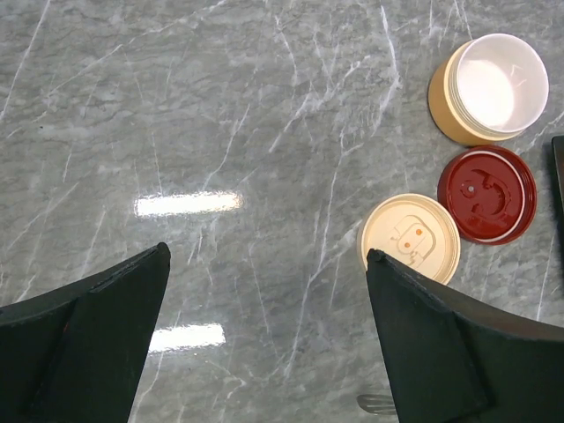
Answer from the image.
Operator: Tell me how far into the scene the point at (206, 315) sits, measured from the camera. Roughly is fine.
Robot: Approximately 366 millimeters.
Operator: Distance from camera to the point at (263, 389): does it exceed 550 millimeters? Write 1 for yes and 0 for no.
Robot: 0
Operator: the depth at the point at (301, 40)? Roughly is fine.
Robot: Somewhere near 398 millimeters.
